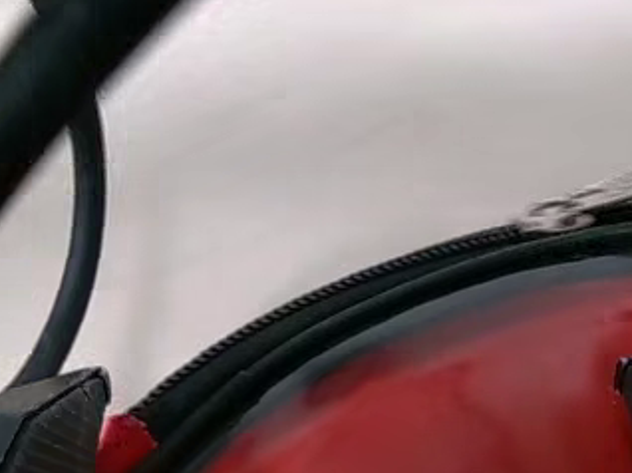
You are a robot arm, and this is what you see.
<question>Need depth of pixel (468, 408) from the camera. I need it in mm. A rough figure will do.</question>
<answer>Approximately 109 mm</answer>
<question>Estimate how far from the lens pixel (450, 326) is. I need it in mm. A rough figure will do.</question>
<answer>Approximately 117 mm</answer>
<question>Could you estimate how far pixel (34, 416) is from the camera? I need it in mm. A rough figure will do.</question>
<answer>Approximately 75 mm</answer>
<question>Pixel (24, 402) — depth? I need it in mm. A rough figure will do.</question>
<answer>Approximately 79 mm</answer>
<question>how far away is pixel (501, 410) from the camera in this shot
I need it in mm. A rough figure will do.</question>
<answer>Approximately 108 mm</answer>
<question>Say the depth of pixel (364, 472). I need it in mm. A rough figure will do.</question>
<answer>Approximately 103 mm</answer>
